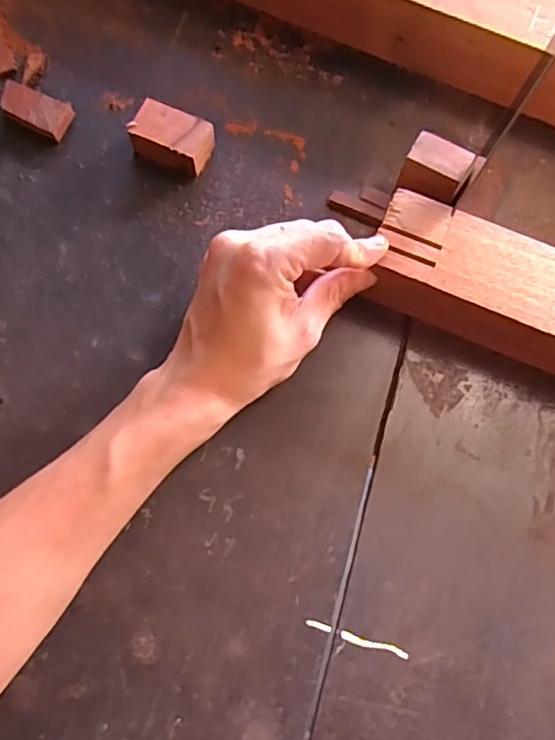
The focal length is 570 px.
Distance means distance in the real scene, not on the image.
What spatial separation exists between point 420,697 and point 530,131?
377 mm

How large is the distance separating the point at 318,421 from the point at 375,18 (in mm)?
276

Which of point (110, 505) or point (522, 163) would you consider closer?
point (110, 505)

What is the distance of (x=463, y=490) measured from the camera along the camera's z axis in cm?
34.6

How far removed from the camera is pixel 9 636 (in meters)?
0.27

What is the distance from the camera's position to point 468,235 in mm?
334

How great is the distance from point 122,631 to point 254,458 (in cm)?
12.1

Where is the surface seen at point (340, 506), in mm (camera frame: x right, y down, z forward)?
(38, 81, 341)

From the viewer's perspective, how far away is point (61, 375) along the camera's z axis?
0.35 meters

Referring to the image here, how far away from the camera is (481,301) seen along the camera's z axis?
1.064 ft

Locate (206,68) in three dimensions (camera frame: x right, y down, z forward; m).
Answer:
(-0.052, -0.221, 0.413)

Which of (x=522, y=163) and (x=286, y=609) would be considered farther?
(x=522, y=163)

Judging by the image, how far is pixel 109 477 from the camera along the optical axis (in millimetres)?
285

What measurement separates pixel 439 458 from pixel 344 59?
295 millimetres

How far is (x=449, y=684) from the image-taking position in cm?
31.8

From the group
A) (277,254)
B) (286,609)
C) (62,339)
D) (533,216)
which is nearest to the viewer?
(277,254)

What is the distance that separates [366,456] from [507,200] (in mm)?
204

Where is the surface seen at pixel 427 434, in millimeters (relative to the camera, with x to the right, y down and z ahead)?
(92, 39, 352)

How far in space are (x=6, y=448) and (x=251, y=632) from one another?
7.09 inches

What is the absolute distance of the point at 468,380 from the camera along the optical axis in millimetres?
362

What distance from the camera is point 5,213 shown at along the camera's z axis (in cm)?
37.6

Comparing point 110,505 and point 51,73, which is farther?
point 51,73

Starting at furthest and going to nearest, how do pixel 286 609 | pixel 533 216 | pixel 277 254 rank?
1. pixel 533 216
2. pixel 286 609
3. pixel 277 254
